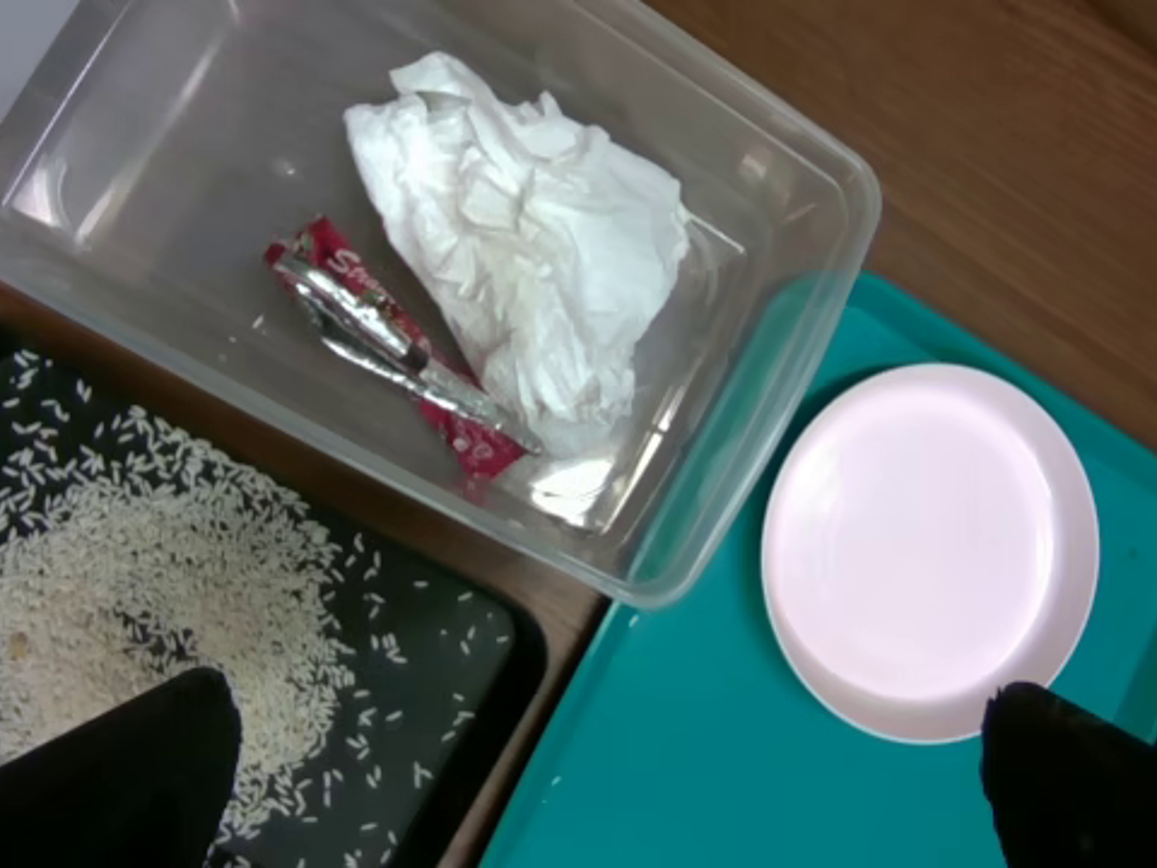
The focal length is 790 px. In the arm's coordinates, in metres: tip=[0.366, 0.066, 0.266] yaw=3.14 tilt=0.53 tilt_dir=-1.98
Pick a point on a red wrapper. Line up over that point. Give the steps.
Red wrapper: at (485, 449)
Going straight down, the gripper lands at: (498, 548)
Offset right in the image: about 0.001 m
Offset up in the image: about 0.034 m
Image right, in the arm's axes = (cos(yaw), sin(yaw)) = (cos(3.14), sin(3.14)) = (-1.000, 0.002)
Image up, in the arm's axes = (-sin(yaw), cos(yaw)) = (-0.002, -1.000)
Move = offset right * image right + offset up * image up = 0.001 * (-1.000, 0.002) + 0.034 * (-0.002, -1.000) = (-0.001, -0.034) m
New position = tip + move = (0.366, 0.066) + (-0.001, -0.034) = (0.365, 0.032) m
Length of the move = sqrt((-0.001)^2 + (-0.034)^2) = 0.034 m
Lined up before the move (within 0.02 m)? 0.034 >= 0.02, so no
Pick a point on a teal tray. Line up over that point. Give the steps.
Teal tray: at (695, 770)
Going straight down, the gripper lands at: (498, 548)
Offset right in the image: about 0.103 m
Offset up in the image: about -0.120 m
Image right, in the arm's axes = (cos(yaw), sin(yaw)) = (cos(3.14), sin(3.14)) = (-1.000, 0.002)
Image up, in the arm's axes = (-sin(yaw), cos(yaw)) = (-0.002, -1.000)
Move = offset right * image right + offset up * image up = 0.103 * (-1.000, 0.002) + (-0.120) * (-0.002, -1.000) = (-0.103, 0.120) m
New position = tip + move = (0.366, 0.066) + (-0.103, 0.120) = (0.263, 0.186) m
Length of the move = sqrt((-0.103)^2 + 0.120^2) = 0.158 m
Lined up before the move (within 0.02 m)? 0.158 >= 0.02, so no
